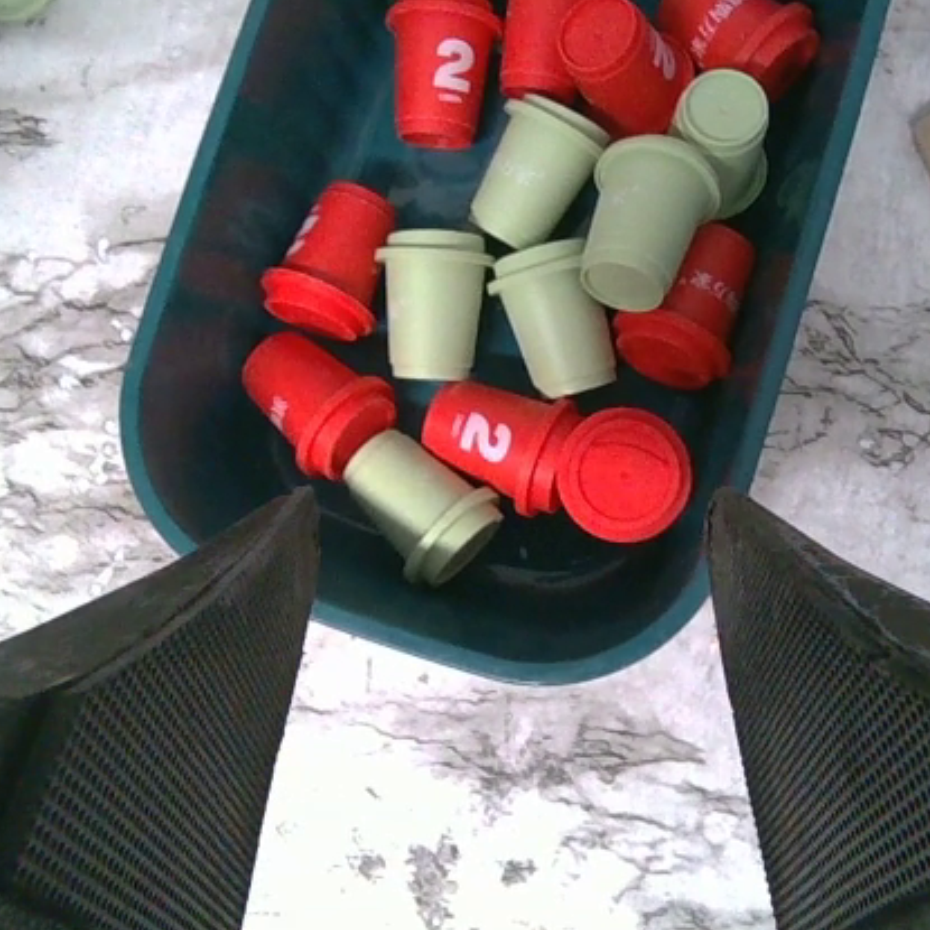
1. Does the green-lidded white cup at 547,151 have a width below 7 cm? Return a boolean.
true
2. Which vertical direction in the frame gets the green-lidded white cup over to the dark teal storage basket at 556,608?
down
